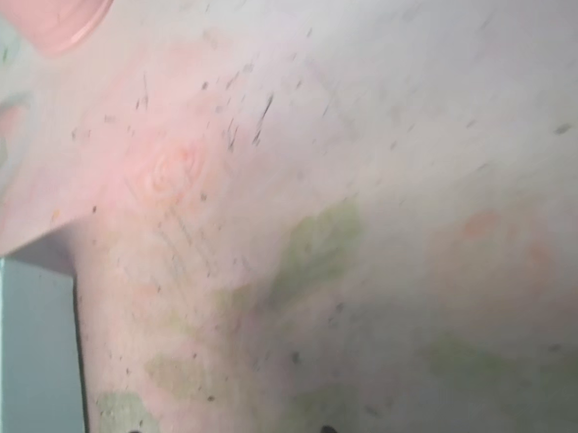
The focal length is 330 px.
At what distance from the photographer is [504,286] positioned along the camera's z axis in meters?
0.130

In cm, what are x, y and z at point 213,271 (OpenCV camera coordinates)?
(-3.7, 2.5, 15.6)

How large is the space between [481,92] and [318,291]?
10.0cm

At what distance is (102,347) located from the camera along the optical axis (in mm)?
155

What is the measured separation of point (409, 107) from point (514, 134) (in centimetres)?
3.9

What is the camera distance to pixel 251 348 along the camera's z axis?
14.0 centimetres

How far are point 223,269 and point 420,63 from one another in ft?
0.405

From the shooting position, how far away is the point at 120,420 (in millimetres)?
139

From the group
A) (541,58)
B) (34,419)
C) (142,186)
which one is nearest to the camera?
(34,419)

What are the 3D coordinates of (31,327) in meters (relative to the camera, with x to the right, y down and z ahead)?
(-0.122, 0.049, 0.134)

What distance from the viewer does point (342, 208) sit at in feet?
0.503

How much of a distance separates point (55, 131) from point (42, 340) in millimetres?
150

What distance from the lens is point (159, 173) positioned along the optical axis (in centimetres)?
18.5

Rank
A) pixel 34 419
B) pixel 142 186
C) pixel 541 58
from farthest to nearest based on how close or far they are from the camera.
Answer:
pixel 142 186, pixel 541 58, pixel 34 419

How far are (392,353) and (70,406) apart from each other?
14.7cm

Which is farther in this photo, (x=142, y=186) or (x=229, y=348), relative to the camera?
(x=142, y=186)

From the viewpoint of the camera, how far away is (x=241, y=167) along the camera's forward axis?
0.173 meters

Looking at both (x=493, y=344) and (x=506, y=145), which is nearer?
(x=493, y=344)

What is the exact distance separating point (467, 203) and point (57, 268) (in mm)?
213

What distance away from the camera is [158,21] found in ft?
0.750

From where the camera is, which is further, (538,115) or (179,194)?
(179,194)

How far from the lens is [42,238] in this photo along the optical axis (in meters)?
0.190

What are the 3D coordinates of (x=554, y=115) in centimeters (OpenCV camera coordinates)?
(9.5, -3.3, 14.8)
